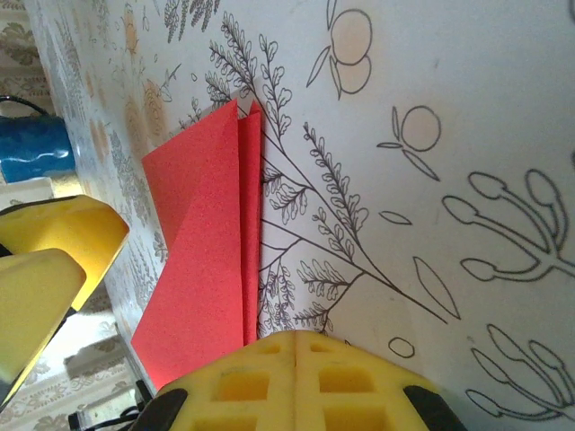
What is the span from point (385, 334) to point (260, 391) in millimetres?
29

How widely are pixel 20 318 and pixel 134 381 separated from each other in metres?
0.63

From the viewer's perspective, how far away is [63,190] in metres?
0.53

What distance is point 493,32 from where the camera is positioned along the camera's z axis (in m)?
0.04

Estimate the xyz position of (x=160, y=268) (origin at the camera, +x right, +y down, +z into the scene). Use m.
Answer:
(-0.083, 0.034, 0.225)

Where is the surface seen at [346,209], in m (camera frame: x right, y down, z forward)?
(0.011, -0.001, 0.071)

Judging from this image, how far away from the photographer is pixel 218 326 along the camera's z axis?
121mm

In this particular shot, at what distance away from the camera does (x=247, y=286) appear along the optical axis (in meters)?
0.11

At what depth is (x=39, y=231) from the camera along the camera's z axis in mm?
155

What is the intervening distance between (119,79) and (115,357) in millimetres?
705

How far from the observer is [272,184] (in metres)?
0.09

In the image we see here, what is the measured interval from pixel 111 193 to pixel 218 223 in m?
0.25

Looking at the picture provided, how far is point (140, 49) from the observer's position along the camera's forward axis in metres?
0.15

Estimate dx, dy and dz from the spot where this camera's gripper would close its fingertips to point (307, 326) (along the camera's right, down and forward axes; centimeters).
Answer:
(0.4, -0.6, 0.1)

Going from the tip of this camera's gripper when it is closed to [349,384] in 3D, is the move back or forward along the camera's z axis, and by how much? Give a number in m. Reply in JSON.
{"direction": "back", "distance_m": 0.021}

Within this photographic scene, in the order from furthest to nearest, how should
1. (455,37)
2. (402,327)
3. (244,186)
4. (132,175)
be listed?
(132,175)
(244,186)
(402,327)
(455,37)

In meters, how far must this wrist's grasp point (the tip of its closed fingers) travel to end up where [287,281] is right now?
0.02

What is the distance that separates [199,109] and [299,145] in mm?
53

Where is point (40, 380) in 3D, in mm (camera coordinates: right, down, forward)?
(-470, 311, 653)

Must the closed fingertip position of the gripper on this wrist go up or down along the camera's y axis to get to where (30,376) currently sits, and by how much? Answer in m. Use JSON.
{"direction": "down", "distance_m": 0.264}

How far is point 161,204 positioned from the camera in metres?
0.16

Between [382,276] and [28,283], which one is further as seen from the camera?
[28,283]

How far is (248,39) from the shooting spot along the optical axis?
83 mm

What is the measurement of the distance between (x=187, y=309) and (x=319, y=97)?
0.10 metres

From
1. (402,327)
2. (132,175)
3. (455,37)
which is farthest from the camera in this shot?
(132,175)

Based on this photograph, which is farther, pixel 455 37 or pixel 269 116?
pixel 269 116

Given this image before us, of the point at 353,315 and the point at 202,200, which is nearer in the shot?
the point at 353,315
